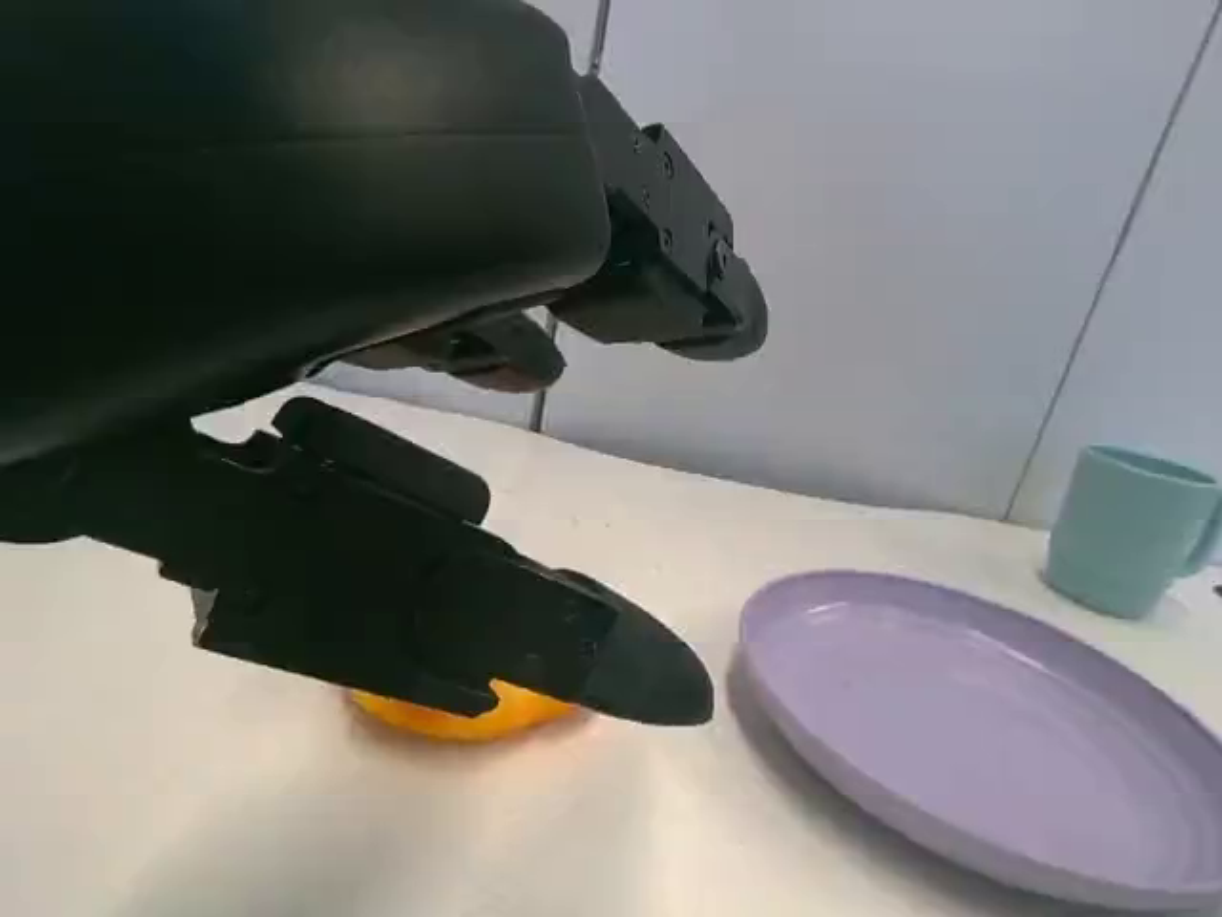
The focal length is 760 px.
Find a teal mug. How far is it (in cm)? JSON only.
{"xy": [1131, 526], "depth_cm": 45.4}
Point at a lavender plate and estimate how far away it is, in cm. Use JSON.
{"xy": [955, 736], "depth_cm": 30.8}
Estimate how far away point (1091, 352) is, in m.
0.545
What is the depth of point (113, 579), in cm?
30.3
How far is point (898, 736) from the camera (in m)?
0.301
